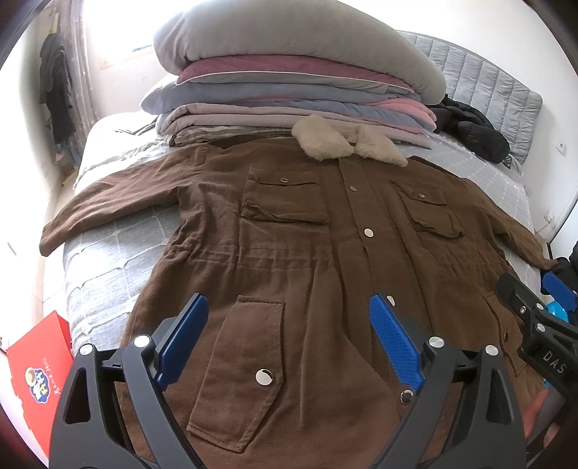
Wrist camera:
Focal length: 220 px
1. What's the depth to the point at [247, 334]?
Approximately 0.186 meters
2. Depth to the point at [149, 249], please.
Approximately 0.266 meters
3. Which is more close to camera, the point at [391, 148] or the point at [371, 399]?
The point at [371, 399]
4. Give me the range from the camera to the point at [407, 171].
Approximately 0.454 meters
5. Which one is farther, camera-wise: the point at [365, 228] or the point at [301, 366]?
The point at [365, 228]
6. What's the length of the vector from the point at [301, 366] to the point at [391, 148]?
Approximately 0.508 meters
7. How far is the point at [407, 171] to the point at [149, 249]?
Approximately 0.536 meters
